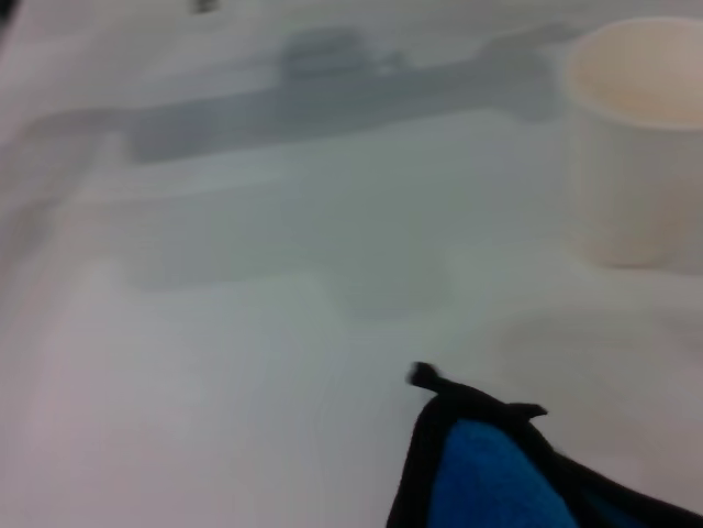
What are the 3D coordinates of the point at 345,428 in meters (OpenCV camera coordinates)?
(-0.005, 0.057, 0.232)

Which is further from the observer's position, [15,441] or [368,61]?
[368,61]

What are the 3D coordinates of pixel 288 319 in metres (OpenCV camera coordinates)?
(-0.028, 0.022, 0.267)

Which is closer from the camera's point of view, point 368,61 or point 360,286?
point 360,286

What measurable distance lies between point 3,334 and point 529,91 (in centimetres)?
27.1

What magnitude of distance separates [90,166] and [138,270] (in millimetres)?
87

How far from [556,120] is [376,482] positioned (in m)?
0.20

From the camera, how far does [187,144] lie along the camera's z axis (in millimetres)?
354

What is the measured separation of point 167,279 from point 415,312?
0.11 m

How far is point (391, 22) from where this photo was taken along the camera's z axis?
1.336 ft

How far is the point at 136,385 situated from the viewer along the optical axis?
256 mm

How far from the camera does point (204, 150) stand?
1.144ft

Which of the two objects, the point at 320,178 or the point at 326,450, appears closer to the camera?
the point at 326,450

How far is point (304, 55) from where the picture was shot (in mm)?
396

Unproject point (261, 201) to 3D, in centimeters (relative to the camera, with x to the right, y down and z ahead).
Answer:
(-4.6, -3.0, 31.6)

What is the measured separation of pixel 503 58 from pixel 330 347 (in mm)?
202

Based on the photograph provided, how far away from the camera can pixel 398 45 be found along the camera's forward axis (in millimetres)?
389

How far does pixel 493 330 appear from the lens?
25.1cm

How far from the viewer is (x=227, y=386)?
25.0 cm

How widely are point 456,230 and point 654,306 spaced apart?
83 millimetres

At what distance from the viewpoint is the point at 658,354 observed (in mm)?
237
